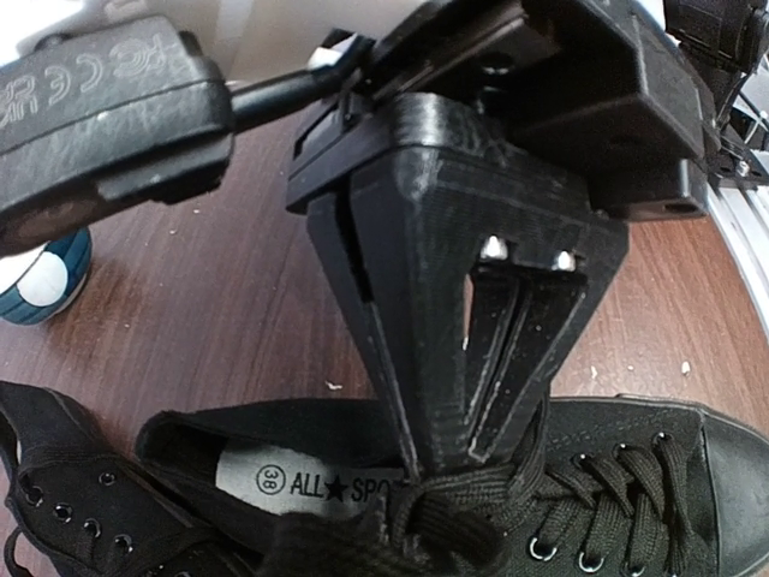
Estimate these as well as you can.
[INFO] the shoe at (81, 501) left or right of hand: left
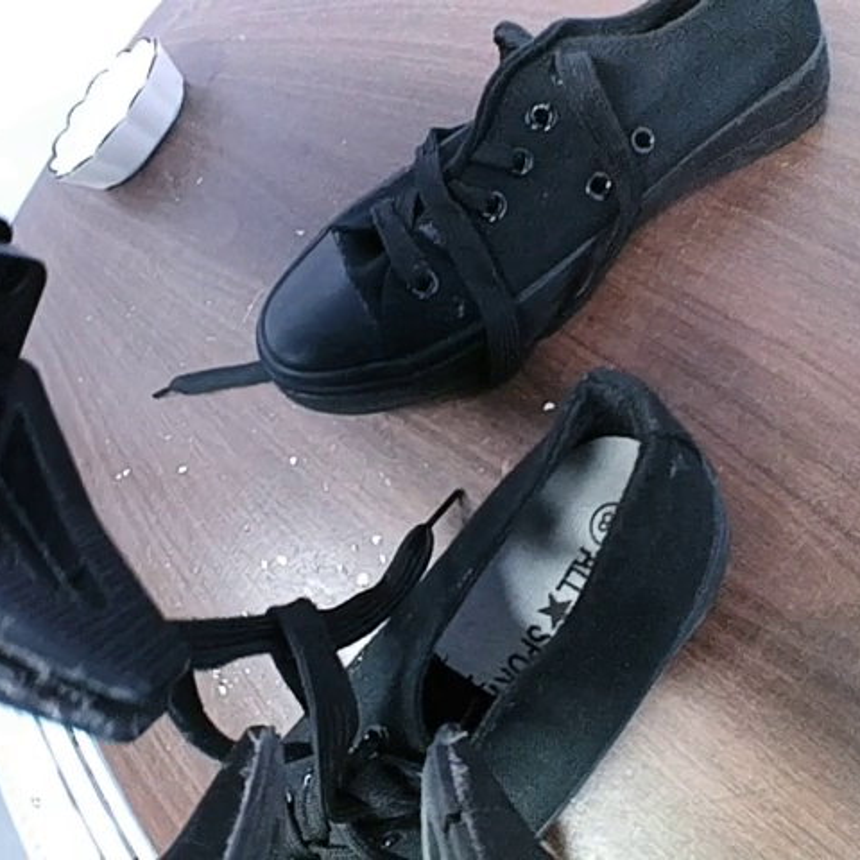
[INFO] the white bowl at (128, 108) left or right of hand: left
